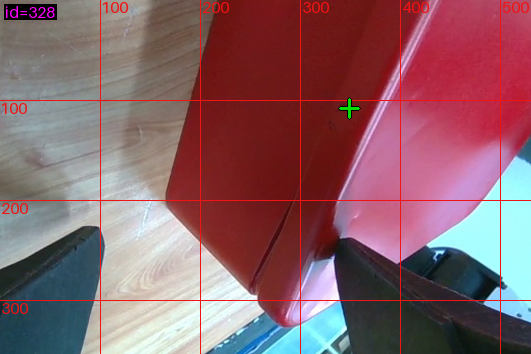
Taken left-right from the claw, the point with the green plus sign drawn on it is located 3 centimetres to the right.
